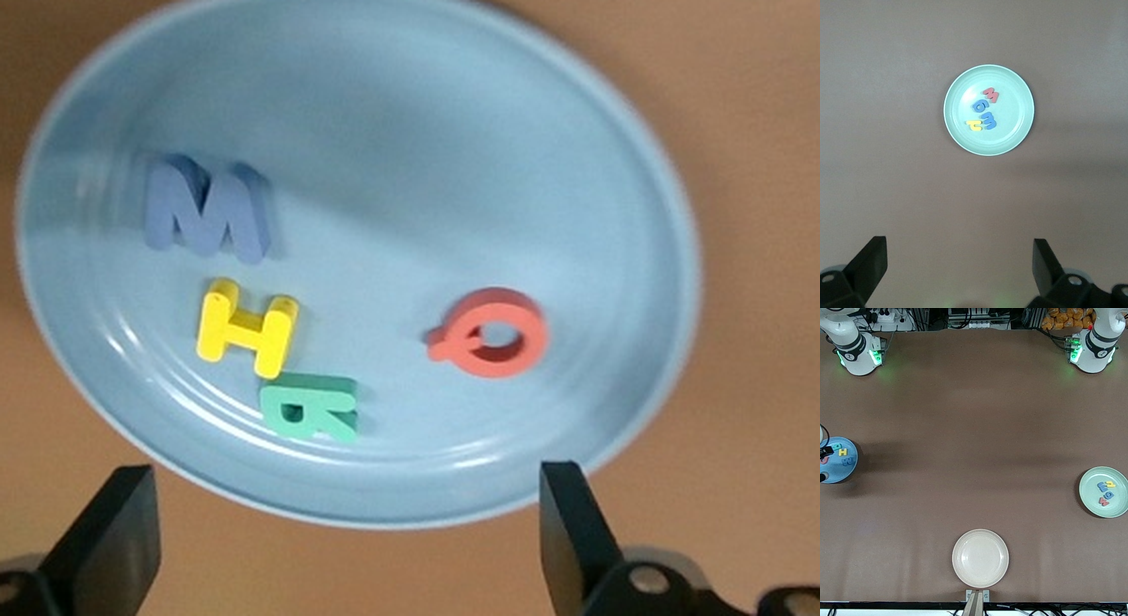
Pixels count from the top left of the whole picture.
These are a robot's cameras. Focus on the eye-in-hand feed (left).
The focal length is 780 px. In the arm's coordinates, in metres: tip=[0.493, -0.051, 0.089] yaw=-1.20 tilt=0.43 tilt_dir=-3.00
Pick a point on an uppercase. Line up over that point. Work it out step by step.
Uppercase: at (279, 338)
Where the gripper would land: (391, 246)
Error right in the image ≈ -0.036 m
Error up in the image ≈ -0.033 m
Image right, in the arm's axes = (cos(yaw), sin(yaw)) = (cos(-1.20), sin(-1.20)) = (0.362, -0.932)
Image up, in the arm's axes = (-sin(yaw), cos(yaw)) = (0.932, 0.362)
Move = error right × image right + error up × image up = -0.036 × (0.362, -0.932) + (-0.033) × (0.932, 0.362) = (-0.044, 0.022) m
Goal = tip + move = (0.493, -0.051) + (-0.044, 0.022) = (0.449, -0.029) m
Distance to move = √((-0.044)² + 0.022²) = 0.049 m
Lined up already (within 0.02 m)? 0.049 ≥ 0.02, so no
